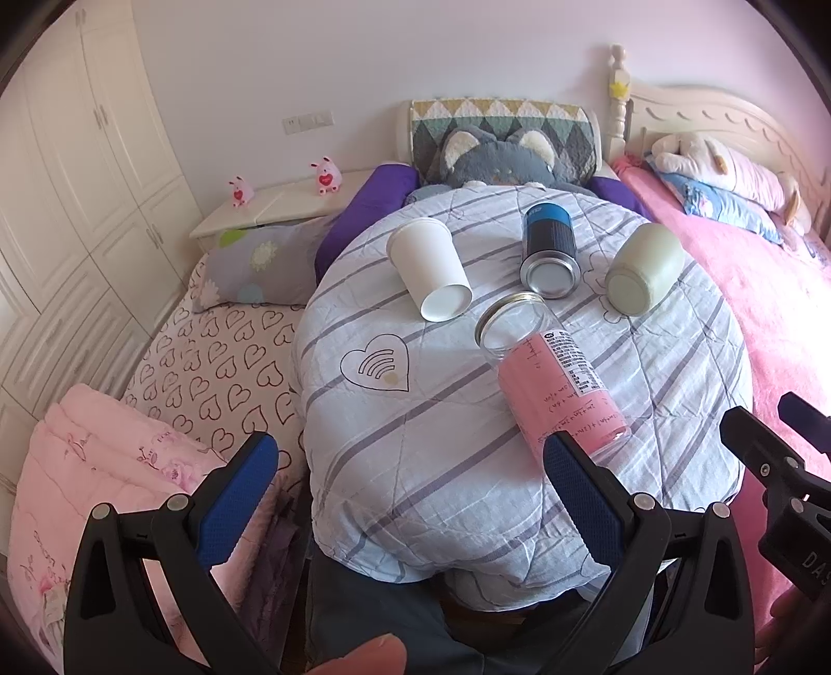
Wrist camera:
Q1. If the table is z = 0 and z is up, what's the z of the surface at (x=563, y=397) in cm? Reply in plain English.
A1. Measured up from the table, the surface at (x=563, y=397) is at 5.9 cm.

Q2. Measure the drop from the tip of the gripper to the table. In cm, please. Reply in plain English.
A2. To bring its tips level with the table, the hand must descend 10.8 cm.

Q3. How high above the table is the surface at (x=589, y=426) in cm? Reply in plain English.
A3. Measured up from the table, the surface at (x=589, y=426) is at 6.0 cm.

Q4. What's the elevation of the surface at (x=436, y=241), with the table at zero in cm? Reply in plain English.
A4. Relative to the table, the height of the surface at (x=436, y=241) is 5.8 cm.

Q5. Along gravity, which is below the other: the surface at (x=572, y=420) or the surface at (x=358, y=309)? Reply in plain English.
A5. Of the surface at (x=572, y=420) and the surface at (x=358, y=309), the surface at (x=358, y=309) is lower.

